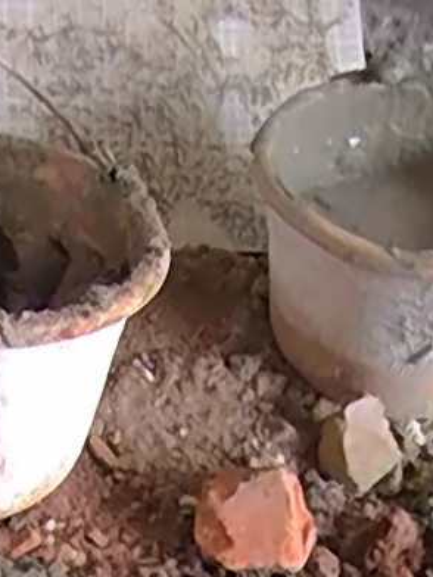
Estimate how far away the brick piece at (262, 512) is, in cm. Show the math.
Edges: (193, 520), (314, 521)
Physical span: about 8.4 cm
Apparent span = sqrt((314 - 193)^2 + (521 - 520)^2) = 121 px
Focal length: about 920 px
Distance from the camera = focal length * physical span / apparent span = 920 * 8.4 / 121 = 63.9 cm
